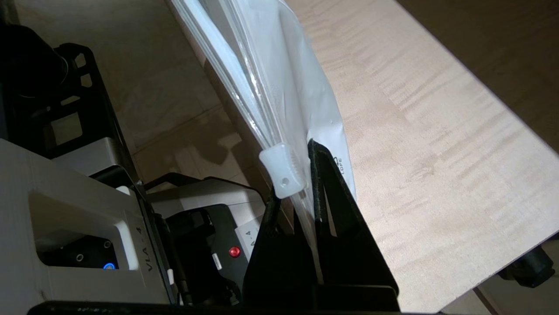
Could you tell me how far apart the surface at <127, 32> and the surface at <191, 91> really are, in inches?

21.9 in

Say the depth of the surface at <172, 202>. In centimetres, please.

78.3 cm

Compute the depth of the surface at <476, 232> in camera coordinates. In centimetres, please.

21.2 cm

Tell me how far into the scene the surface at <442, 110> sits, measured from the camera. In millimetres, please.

251 mm

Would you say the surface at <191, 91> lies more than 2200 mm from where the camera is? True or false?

False

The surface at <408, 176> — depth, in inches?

9.1 in

